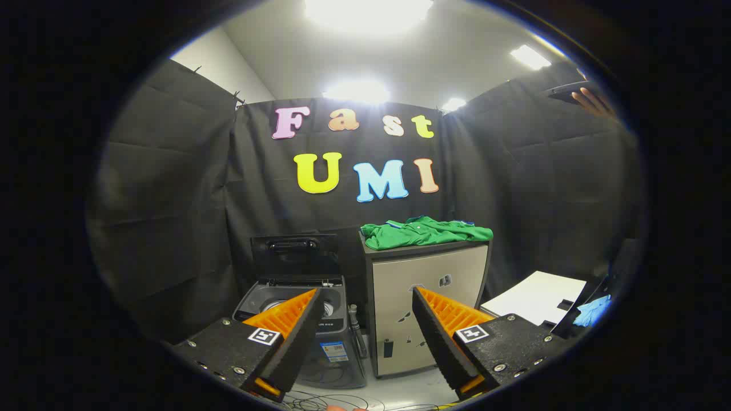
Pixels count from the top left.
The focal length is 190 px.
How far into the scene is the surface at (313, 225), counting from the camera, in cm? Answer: ~116.5 cm.
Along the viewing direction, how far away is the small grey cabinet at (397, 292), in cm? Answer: ~48.9 cm.
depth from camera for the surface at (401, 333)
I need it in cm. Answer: ~50.6 cm.
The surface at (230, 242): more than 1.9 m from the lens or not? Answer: No.
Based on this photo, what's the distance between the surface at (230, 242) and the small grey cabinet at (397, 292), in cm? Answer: ~100.9 cm.
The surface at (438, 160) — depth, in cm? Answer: ~139.4 cm.
